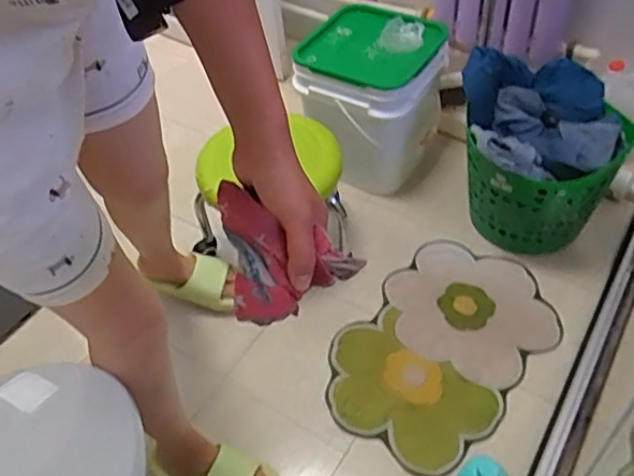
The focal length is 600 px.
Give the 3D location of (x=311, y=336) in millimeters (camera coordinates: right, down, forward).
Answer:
(-12, 209, 1289)

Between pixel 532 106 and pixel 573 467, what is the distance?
2.331 ft

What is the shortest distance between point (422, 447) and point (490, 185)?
0.531 m

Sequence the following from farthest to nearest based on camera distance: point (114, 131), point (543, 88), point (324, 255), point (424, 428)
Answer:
point (543, 88) > point (424, 428) > point (114, 131) > point (324, 255)

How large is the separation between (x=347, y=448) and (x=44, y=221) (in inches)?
30.23

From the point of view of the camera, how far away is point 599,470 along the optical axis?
1090 millimetres

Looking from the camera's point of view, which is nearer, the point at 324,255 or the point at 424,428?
the point at 324,255

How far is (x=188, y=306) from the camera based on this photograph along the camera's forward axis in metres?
1.342

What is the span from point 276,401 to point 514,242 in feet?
1.982

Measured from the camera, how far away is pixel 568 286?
126.6 cm

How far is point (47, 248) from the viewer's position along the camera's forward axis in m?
0.613

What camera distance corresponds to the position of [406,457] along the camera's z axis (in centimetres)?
111.1

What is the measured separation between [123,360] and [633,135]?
40.25 inches

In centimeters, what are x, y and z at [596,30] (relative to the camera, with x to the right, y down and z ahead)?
(62.3, -46.2, 132.8)

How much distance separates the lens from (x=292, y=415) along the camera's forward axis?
1209mm

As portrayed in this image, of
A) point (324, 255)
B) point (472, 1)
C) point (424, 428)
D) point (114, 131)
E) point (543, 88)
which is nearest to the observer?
point (324, 255)

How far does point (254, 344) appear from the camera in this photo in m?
1.302

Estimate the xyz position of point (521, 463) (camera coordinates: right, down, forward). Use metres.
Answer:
(0.363, 0.399, 1.092)

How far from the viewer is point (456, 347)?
4.063ft

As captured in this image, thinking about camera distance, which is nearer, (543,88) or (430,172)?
(543,88)

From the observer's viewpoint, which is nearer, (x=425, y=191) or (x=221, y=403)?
(x=221, y=403)

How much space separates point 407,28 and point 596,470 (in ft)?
3.191

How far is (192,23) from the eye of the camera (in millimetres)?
463
